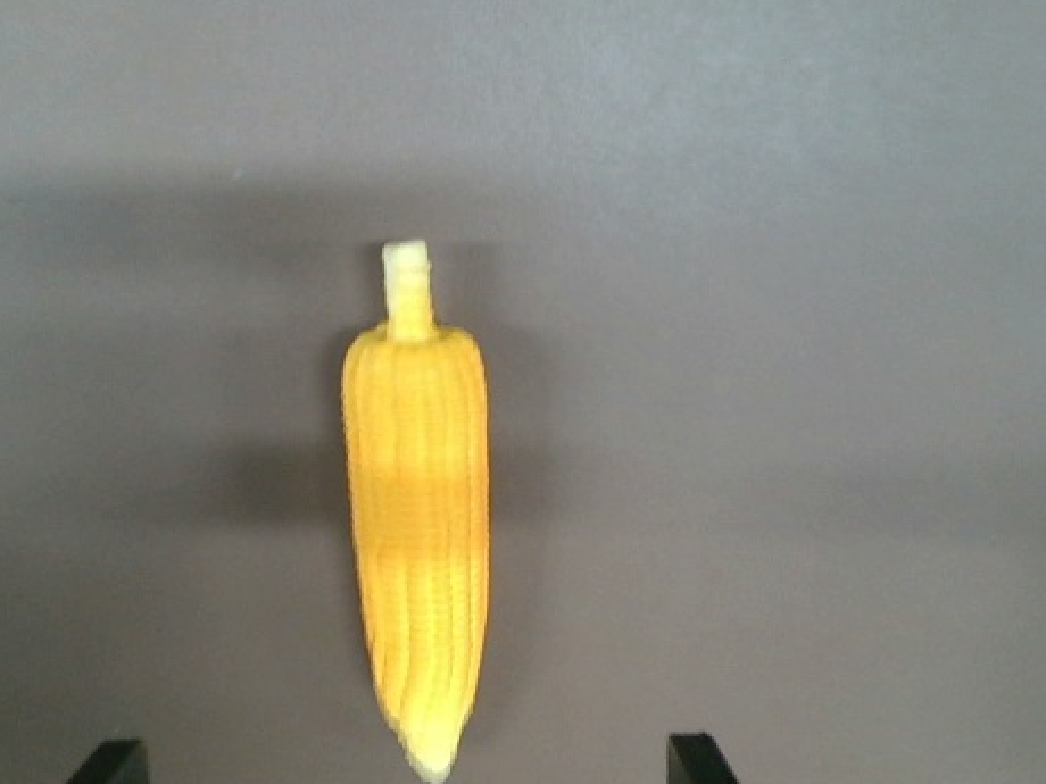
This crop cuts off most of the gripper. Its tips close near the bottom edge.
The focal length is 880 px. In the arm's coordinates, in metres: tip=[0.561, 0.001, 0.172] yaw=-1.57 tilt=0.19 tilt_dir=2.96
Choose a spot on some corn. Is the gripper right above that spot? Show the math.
Corn: pixel (414, 405)
Going straight down, the gripper lands at: (446, 484)
Gap right in the image ≈ -0.009 m
Gap up in the image ≈ 0.027 m
Image right, in the arm's axes = (cos(yaw), sin(yaw)) = (cos(-1.57), sin(-1.57)) = (0.001, -1.000)
Image up, in the arm's axes = (-sin(yaw), cos(yaw)) = (1.000, 0.001)
Move = gap right × image right + gap up × image up = -0.009 × (0.001, -1.000) + 0.027 × (1.000, 0.001) = (0.027, 0.009) m
Target = tip + move = (0.561, 0.001) + (0.027, 0.009) = (0.588, 0.010) m
Distance to move = √(0.027² + 0.009²) = 0.028 m
Lined up (within 0.02 m)? 0.028 ≥ 0.02, so no
